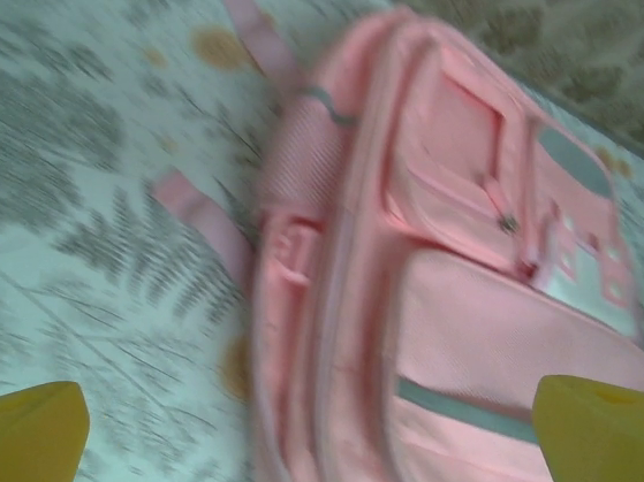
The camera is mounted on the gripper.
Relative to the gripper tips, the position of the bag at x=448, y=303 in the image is higher.
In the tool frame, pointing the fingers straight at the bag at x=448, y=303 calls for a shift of 8.2 centimeters to the right and 7.4 centimeters down.
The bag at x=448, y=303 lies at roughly 25.5 centimeters from the camera.
